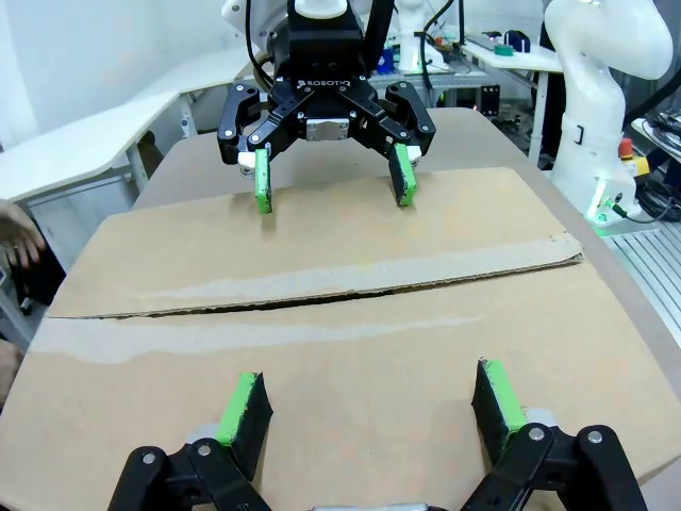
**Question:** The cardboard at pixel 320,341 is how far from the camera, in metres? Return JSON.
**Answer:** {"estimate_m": 0.183}

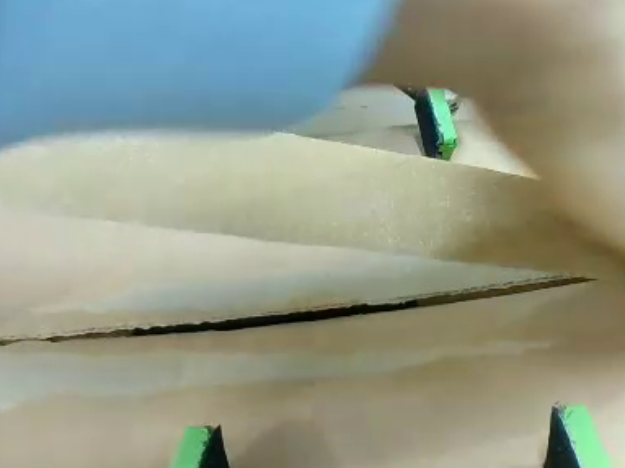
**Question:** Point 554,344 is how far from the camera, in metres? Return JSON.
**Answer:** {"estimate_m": 0.314}

